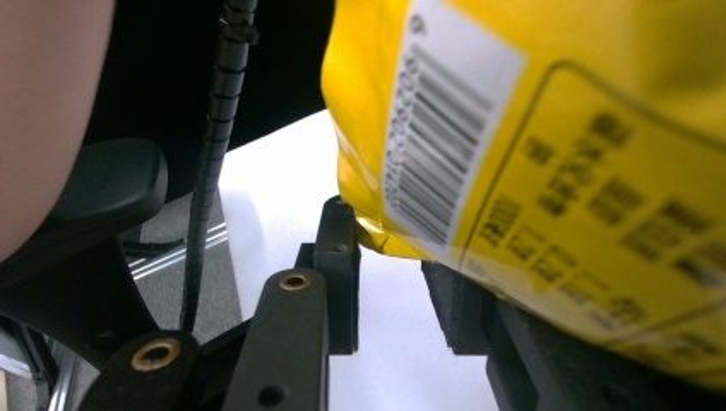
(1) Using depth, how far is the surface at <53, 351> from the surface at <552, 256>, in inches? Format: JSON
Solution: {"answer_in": 52.4}
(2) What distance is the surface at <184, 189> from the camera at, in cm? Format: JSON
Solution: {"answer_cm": 119.3}
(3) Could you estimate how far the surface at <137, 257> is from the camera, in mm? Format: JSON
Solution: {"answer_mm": 1231}
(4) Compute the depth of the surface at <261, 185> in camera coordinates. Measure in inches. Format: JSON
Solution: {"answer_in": 13.1}
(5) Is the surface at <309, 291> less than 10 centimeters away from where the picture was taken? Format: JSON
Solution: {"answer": true}
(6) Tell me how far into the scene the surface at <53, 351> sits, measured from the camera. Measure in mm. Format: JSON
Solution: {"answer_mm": 998}
